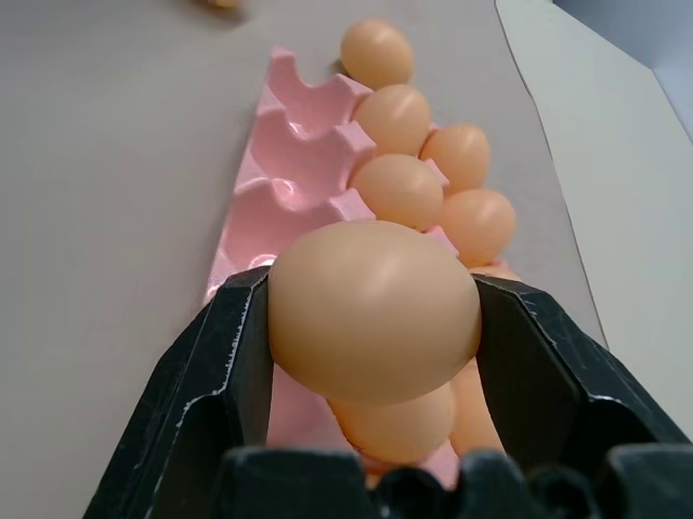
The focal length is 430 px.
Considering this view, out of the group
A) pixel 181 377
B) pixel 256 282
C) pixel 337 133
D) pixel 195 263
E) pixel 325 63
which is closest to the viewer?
pixel 181 377

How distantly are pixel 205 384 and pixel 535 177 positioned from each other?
1.117 feet

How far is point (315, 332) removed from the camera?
0.082 meters

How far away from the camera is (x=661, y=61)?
704mm

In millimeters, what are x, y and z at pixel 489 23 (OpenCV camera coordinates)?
(160, -255, 457)

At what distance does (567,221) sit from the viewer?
1.095ft

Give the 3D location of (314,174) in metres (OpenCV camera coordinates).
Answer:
(-0.013, -0.040, 0.203)

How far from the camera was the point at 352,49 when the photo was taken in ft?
0.868

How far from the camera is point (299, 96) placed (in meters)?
0.230

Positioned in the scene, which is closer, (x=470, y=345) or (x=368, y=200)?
(x=470, y=345)

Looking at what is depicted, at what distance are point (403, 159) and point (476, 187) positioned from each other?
0.206 feet

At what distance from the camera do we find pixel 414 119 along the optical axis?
0.718 ft

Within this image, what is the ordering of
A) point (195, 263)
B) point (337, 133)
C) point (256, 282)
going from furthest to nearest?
point (337, 133), point (195, 263), point (256, 282)

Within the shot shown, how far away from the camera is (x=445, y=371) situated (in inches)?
3.38

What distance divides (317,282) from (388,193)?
0.108m

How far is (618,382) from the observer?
0.063 meters

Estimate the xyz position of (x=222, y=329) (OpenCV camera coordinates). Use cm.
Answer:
(-2.0, 1.2, 7.1)

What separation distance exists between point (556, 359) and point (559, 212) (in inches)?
12.02

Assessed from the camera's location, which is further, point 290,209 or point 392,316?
point 290,209

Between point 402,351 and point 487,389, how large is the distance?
23mm

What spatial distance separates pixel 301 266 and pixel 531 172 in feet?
1.011

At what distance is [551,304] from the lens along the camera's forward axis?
0.252ft

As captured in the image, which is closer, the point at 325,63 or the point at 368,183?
the point at 368,183
